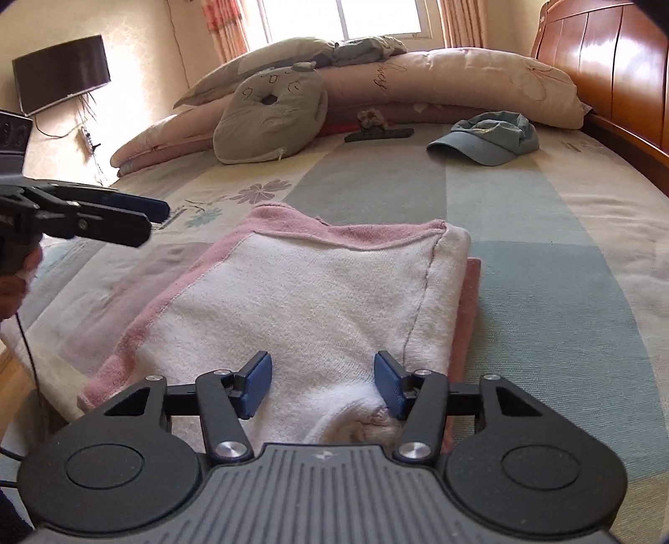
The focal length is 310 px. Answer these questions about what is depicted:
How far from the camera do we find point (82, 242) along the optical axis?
23.19 inches

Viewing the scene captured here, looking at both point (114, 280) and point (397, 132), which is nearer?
point (114, 280)

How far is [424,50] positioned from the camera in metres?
1.822

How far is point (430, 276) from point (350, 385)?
0.084 m

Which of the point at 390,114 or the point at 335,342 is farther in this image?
the point at 390,114

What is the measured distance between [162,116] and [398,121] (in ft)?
7.212

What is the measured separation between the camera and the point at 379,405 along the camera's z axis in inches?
4.53

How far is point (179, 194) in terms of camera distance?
638 millimetres

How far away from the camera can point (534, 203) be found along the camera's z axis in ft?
1.057

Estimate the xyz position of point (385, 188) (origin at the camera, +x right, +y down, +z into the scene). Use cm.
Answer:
(8.7, -13.9, 42.0)

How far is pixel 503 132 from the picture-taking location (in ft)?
1.485

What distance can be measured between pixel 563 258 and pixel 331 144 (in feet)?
1.992

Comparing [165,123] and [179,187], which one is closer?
[179,187]

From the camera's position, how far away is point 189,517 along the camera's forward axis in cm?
3.7

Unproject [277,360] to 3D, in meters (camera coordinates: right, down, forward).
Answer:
(-0.025, 0.040, 0.170)

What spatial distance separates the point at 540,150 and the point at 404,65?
17.51 inches

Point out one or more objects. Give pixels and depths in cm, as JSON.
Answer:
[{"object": "blue cap", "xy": [489, 139], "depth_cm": 45.9}, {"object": "bed", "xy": [543, 234], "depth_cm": 26.7}]

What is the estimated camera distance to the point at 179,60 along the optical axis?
6.676 feet
